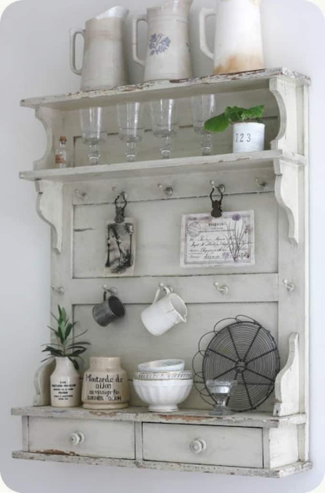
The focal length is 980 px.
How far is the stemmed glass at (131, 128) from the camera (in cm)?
282.8
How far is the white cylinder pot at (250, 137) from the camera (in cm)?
263.5
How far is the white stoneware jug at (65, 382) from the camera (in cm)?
290.2
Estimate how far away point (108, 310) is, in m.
2.92
